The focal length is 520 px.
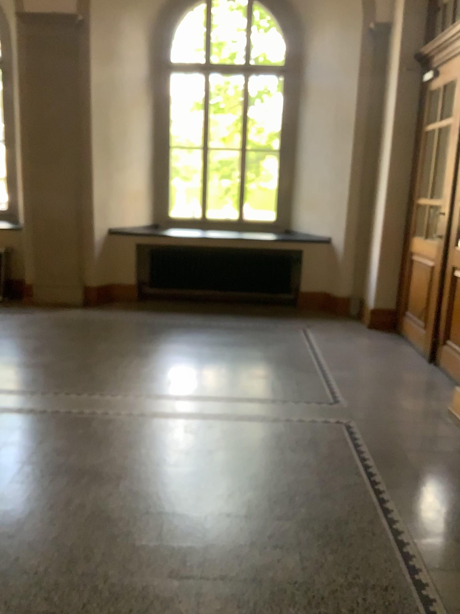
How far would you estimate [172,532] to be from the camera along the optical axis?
224 centimetres

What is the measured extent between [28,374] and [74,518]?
6.55ft

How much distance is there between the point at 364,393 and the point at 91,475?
2120 millimetres

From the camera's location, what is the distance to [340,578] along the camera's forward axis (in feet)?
6.59

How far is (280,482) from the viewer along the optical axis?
8.74 ft

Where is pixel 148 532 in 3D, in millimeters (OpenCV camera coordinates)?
(-347, 999, 2236)

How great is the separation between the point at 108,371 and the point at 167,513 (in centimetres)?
195

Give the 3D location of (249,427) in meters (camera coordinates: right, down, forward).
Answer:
(0.13, 0.80, 3.27)

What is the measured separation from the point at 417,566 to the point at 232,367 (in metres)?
2.41

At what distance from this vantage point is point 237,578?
2.00 metres

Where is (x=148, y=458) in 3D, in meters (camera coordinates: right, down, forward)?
(-0.44, 0.87, 2.86)

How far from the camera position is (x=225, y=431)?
3.20 meters

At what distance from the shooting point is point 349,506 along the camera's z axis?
2.47m

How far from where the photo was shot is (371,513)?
2418 millimetres

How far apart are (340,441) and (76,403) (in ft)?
5.80

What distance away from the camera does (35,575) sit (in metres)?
1.97

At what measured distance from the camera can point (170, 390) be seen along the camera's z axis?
3.81m
